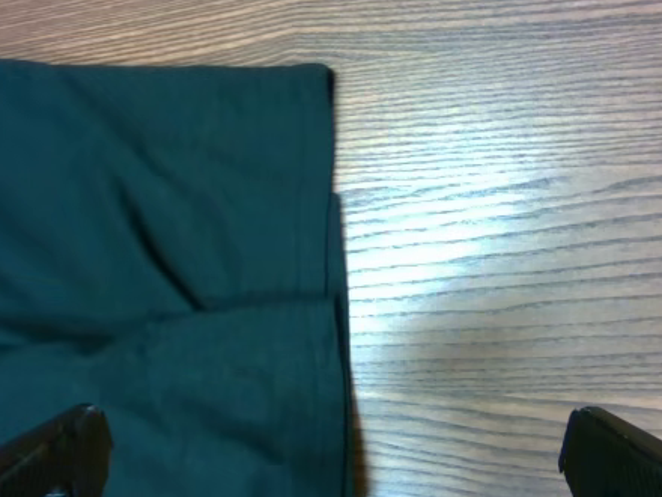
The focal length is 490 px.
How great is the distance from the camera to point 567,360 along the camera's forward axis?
10.33 inches

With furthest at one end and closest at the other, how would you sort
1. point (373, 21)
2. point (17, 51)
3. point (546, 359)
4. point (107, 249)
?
point (17, 51) → point (107, 249) → point (373, 21) → point (546, 359)

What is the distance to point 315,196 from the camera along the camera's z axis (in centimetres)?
30.0

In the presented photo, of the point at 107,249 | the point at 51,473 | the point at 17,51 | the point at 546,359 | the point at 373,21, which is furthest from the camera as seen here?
the point at 17,51

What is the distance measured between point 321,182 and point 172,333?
136 mm

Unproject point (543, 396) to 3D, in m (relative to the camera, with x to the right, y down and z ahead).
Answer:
(0.117, 0.081, 0.264)

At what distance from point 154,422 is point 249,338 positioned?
85 mm

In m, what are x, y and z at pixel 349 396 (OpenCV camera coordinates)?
(0.011, 0.088, 0.290)

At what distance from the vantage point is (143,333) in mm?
321

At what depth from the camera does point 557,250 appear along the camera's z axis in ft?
0.875

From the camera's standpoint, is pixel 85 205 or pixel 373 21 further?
pixel 85 205

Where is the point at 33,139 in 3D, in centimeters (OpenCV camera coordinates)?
(-21.3, -7.8, 35.0)

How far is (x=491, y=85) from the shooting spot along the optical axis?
0.280m

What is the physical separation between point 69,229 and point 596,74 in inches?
13.63

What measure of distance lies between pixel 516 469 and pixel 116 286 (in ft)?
0.892

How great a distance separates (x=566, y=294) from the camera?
0.867ft

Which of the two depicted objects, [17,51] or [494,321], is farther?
[17,51]

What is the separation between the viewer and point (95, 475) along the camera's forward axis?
91 mm

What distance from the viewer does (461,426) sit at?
0.274m

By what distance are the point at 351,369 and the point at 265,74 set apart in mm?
192

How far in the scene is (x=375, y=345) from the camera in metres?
0.288

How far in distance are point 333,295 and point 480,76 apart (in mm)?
154

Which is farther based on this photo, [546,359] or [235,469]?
[235,469]
